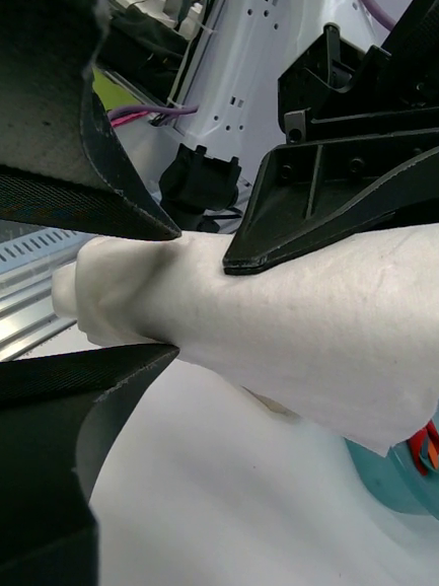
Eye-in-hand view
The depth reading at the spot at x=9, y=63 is 4.2 centimeters.
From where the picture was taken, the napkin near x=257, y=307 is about 12.0 centimeters away.
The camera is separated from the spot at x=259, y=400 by 46.0 centimeters.
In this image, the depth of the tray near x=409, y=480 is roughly 39.0 centimeters.
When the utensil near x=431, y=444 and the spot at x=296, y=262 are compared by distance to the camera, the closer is the spot at x=296, y=262.
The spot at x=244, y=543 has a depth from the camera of 34.4 centimeters.
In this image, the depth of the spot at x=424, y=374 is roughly 9.9 centimeters.
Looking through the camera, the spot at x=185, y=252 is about 14.5 centimeters away.
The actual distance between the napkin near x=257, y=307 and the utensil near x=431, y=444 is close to 52.0 centimeters.
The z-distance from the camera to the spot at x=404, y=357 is 10.0 centimeters.
